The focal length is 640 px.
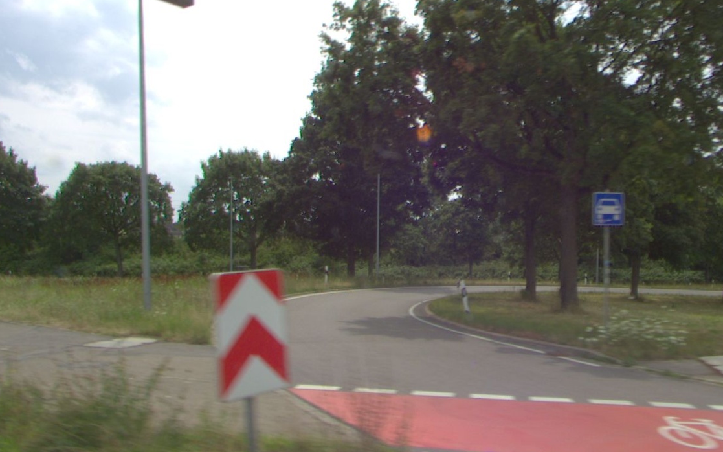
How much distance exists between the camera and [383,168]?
2002cm

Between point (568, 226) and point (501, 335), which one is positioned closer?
point (501, 335)

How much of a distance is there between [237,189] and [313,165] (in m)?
18.8

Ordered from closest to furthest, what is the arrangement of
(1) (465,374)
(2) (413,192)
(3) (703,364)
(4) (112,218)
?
1. (1) (465,374)
2. (3) (703,364)
3. (2) (413,192)
4. (4) (112,218)

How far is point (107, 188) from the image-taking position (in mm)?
58448

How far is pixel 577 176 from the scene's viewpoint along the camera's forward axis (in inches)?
752

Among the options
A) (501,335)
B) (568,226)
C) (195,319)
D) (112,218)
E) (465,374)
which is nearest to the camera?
(465,374)

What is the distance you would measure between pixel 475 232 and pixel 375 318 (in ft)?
169

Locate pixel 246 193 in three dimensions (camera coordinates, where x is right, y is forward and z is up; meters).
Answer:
(-10.17, 59.66, 2.71)

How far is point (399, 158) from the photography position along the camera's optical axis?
19.8 metres

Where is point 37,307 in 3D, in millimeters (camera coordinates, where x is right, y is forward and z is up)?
(-7090, 15166, -1778)

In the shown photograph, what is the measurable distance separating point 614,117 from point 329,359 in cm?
900

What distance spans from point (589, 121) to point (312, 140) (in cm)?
3334

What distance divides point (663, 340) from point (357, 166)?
34.4m

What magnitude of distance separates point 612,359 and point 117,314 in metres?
10.3

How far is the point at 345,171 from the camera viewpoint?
49.6 m

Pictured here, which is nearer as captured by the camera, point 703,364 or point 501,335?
point 703,364

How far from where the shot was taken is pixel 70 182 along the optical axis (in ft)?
192

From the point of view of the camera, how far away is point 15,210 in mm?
58557

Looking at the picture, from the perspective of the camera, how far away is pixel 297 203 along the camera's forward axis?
144 ft

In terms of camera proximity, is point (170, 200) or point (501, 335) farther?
point (170, 200)

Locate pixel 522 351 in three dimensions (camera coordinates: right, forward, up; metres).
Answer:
(3.13, 11.94, -2.35)

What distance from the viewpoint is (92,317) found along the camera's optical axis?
45.9 feet
